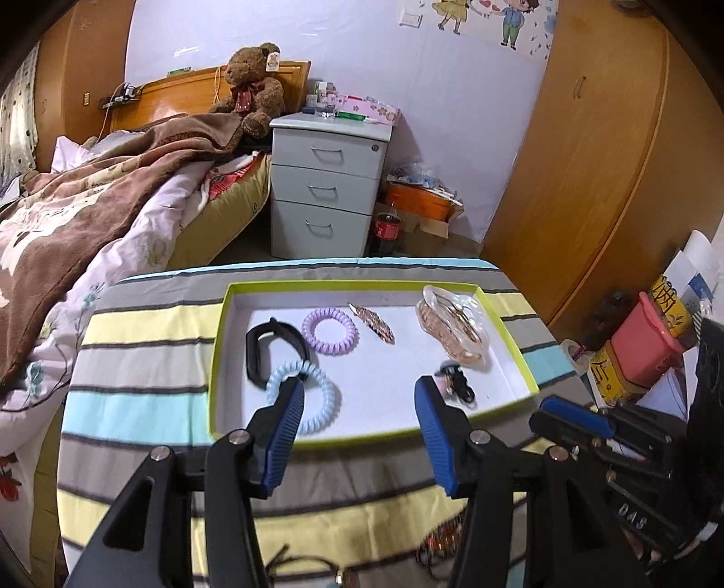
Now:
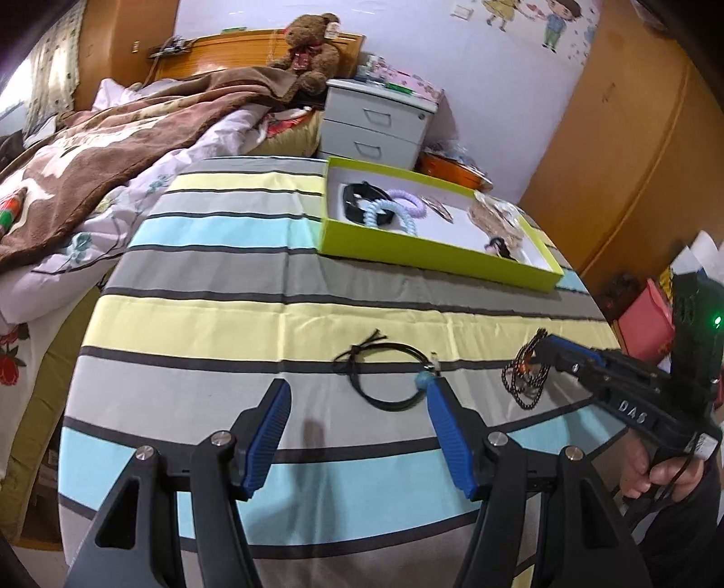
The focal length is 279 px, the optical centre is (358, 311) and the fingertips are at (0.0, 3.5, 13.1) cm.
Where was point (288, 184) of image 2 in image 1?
[192, 328]
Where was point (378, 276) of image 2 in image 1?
[288, 471]
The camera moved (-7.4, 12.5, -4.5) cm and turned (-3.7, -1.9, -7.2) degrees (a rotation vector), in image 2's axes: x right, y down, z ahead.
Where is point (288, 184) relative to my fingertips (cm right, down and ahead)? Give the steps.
In image 1: (192, 328)
Lens distortion: too large to triangulate
Estimated depth ≈ 28.9 cm
Right of the camera ≈ -7.9 cm
Down from the camera ≈ -14.5 cm
From the fingertips = (right, down, depth) − fingertips = (-7.9, -14.5, 28.9) − (0.0, 3.5, 13.1) = (-7.9, -18.0, 15.8) cm
Would the fingertips close on that exact spot? no
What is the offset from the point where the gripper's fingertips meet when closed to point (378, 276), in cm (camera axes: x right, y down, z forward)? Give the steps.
In image 1: (288, 471)
Lens distortion: too large to triangulate
Estimated depth ≈ 22.4 cm
Right of the camera = (x − centre x) × depth / focal length = (378 − 358) × 22.4 / 279 = 1.6 cm
Down from the camera = (y − centre y) × depth / focal length = (276 − 311) × 22.4 / 279 = -2.8 cm
From the fingertips = (right, down, depth) − fingertips = (1.6, -2.8, 22.4) − (0.0, 3.5, 13.1) = (1.6, -6.3, 9.3) cm
Would the fingertips close on that exact spot? no
